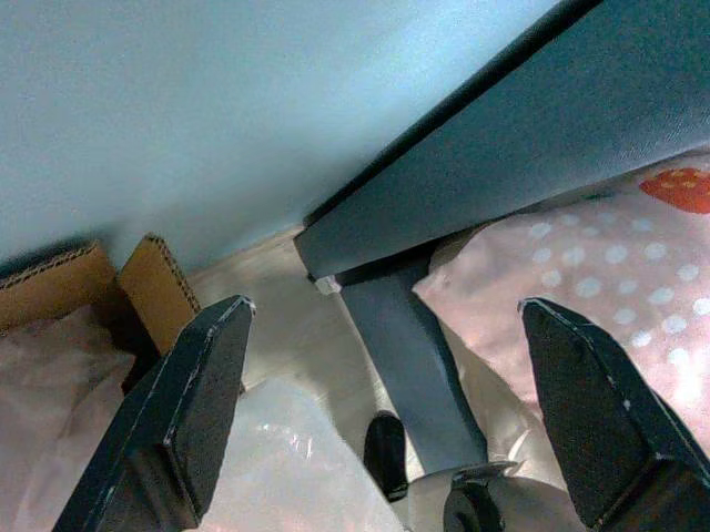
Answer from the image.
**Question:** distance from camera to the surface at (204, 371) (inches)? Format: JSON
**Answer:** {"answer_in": 3.1}

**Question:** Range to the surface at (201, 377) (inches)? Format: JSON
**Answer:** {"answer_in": 3.1}

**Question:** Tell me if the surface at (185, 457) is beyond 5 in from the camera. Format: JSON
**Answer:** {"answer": false}

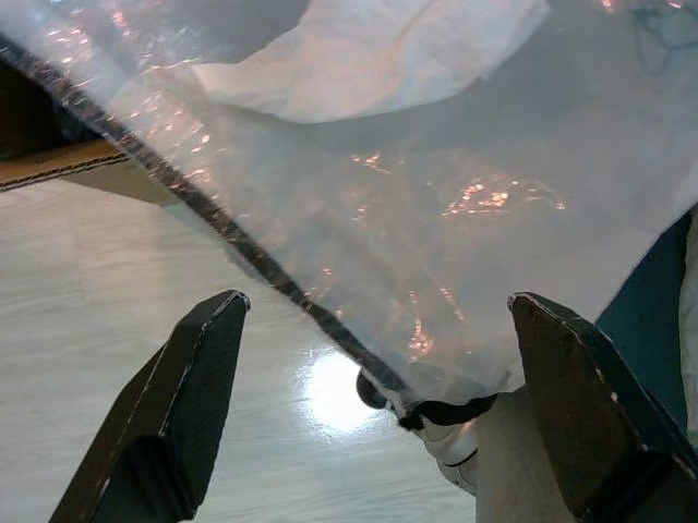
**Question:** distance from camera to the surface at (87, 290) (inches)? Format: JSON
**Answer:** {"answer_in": 23.9}

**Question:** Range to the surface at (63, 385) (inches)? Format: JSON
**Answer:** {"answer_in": 23.8}

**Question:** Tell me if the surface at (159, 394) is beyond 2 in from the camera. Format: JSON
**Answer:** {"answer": true}

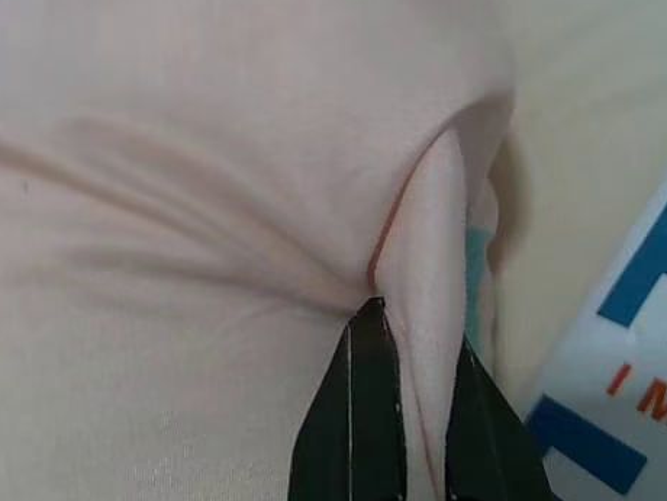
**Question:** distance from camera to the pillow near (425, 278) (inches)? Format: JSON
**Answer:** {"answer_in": 3.3}

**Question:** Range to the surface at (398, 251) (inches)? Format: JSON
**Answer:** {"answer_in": 3.5}

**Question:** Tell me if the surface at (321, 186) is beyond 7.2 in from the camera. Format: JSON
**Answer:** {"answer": false}

